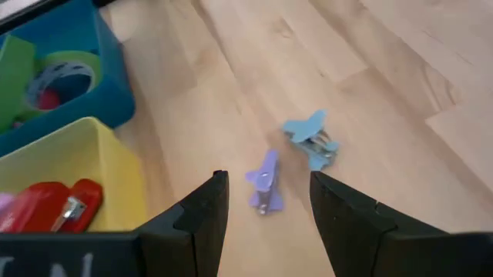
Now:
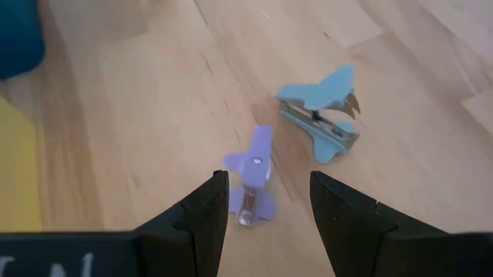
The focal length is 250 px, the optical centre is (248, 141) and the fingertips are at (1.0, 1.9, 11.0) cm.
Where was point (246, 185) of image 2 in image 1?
[259, 190]
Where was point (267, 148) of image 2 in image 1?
[272, 165]
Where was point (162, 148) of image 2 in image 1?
[209, 167]
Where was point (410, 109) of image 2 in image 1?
[384, 128]
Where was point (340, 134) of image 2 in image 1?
[326, 152]
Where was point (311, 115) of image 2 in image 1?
[305, 140]
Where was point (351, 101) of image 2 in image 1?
[322, 134]
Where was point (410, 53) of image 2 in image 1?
[387, 82]
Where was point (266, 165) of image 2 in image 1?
[270, 176]
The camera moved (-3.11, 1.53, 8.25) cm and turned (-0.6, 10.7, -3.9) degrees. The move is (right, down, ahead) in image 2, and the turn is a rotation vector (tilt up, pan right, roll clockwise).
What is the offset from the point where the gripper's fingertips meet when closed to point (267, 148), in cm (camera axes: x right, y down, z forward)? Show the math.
Same point in image 1: (272, 165)
Lens distortion: small
Without the rotation = (272, 165) rotated by (0.6, -10.7, 3.9) degrees = (224, 162)
Parallax in x = 224 - 267 = -43 px
Pixels from centre = 224 - 248 = -24 px
Depth = (focal length * move right - pixels from centre * move ahead) / parallax = (250 * (-3.11) - (-24) * 8.25) / (-43) = (-777.5 - (-198)) / (-43) = -579.5 / (-43) = 13.5 cm
Right of the camera = (x - centre x) * depth / focal length = (267 - 248) * 13.5 / 250 = 1.0 cm
Down from the camera = (y - centre y) * depth / focal length = (148 - 141) * 13.5 / 250 = 0.4 cm
Offset = (right, down, depth) - fingertips = (1.0, 0.4, 13.5) - (1.0, 1.9, 11.0) = (0.0, -1.5, 2.5) cm
Is that point where the fingertips would close? no
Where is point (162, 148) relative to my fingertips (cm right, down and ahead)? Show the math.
Same point in image 1: (209, 167)
Lens distortion: small
Without the rotation = (209, 167) rotated by (0.6, -10.7, 3.9) degrees = (158, 161)
Parallax in y = 161 - 148 = 13 px
Pixels from centre = 161 - 141 = 20 px
Depth = (focal length * move down - pixels from centre * move ahead) / parallax = (250 * 1.53 - 20 * 8.25) / 13 = (382.5 - 165) / 13 = 217.5 / 13 = 16.7 cm
Right of the camera = (x - centre x) * depth / focal length = (162 - 248) * 16.7 / 250 = -5.7 cm
Down from the camera = (y - centre y) * depth / focal length = (148 - 141) * 16.7 / 250 = 0.5 cm
Offset = (right, down, depth) - fingertips = (-5.7, 0.5, 16.7) - (1.0, 1.9, 11.0) = (-6.7, -1.4, 5.7) cm
Is that point where the fingertips would close? no
